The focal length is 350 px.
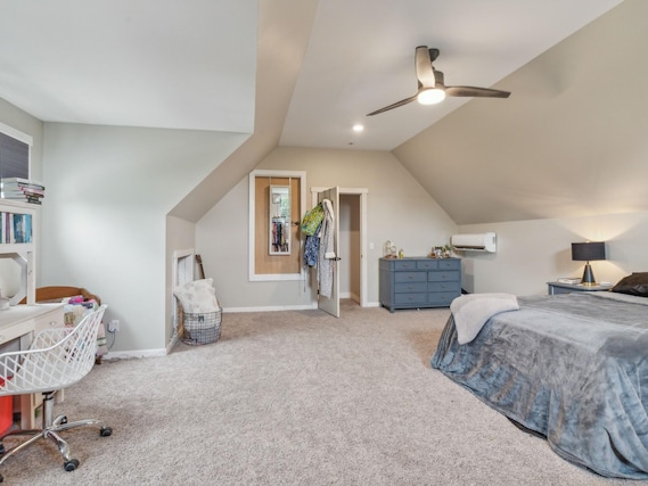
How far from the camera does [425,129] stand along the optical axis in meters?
4.78

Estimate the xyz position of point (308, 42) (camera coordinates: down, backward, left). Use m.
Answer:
(-1.51, -2.63, 0.12)

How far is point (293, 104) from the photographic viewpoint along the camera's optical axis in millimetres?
3845

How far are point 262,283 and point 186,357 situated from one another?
2230mm

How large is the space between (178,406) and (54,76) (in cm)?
234

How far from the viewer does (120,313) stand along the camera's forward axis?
133 inches

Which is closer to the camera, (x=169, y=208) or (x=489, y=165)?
(x=169, y=208)

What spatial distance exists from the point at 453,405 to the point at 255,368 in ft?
5.49

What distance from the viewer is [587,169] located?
356cm

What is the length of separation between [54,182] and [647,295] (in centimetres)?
541

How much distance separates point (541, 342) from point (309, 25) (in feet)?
8.50

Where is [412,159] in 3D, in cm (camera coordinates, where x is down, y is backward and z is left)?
(-135, -568, -144)

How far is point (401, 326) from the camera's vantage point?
180 inches

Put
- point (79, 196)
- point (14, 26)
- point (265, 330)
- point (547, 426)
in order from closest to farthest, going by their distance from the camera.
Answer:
1. point (14, 26)
2. point (547, 426)
3. point (79, 196)
4. point (265, 330)

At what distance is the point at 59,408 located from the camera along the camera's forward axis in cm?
240

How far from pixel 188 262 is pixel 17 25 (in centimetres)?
337

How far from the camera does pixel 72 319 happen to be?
2.89m

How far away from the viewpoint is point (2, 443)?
1985 mm

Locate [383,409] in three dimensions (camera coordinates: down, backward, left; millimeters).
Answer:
(1127, -2370, -401)

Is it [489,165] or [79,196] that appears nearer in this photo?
[79,196]

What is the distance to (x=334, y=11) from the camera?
90.9 inches

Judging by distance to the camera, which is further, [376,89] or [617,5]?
[376,89]

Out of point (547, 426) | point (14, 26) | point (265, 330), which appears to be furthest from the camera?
point (265, 330)
